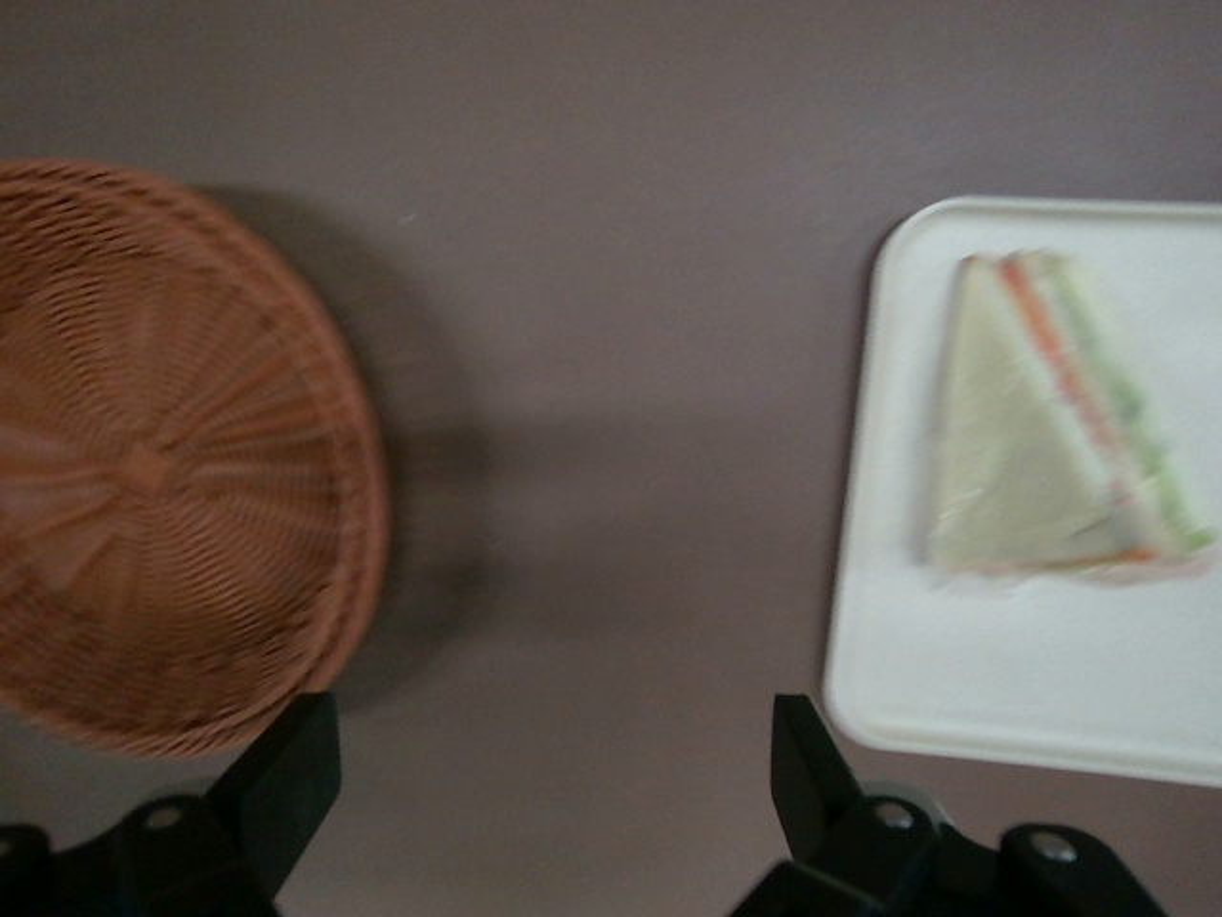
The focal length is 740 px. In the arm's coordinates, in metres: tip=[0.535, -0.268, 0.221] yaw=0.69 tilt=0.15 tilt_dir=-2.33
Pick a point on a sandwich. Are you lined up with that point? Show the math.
Sandwich: pixel (1058, 478)
Where the gripper would land: (652, 493)
Offset right in the picture ≈ 0.191 m
Offset up in the picture ≈ 0.011 m
Picture right, in the arm's axes = (cos(yaw), sin(yaw)) = (cos(0.69), sin(0.69)) = (0.771, 0.637)
Picture up, in the arm's axes = (-sin(yaw), cos(yaw)) = (-0.637, 0.771)
Move = offset right × picture right + offset up × picture up = 0.191 × (0.771, 0.637) + 0.011 × (-0.637, 0.771) = (0.140, 0.130) m
Goal = tip + move = (0.535, -0.268) + (0.140, 0.130) = (0.675, -0.138) m
Distance to move = √(0.140² + 0.130²) = 0.191 m
Lined up (within 0.02 m)? 0.191 ≥ 0.02, so no
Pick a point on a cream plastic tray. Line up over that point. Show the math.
Cream plastic tray: pixel (1041, 669)
Where the gripper would land: (652, 493)
Offset right in the picture ≈ 0.192 m
Offset up in the picture ≈ -0.086 m
Picture right, in the arm's axes = (cos(yaw), sin(yaw)) = (cos(0.69), sin(0.69)) = (0.771, 0.637)
Picture up, in the arm's axes = (-sin(yaw), cos(yaw)) = (-0.637, 0.771)
Move = offset right × picture right + offset up × picture up = 0.192 × (0.771, 0.637) + (-0.086) × (-0.637, 0.771) = (0.203, 0.056) m
Goal = tip + move = (0.535, -0.268) + (0.203, 0.056) = (0.738, -0.212) m
Distance to move = √(0.203² + 0.056²) = 0.211 m
Already lined up (within 0.02 m)? 0.211 ≥ 0.02, so no
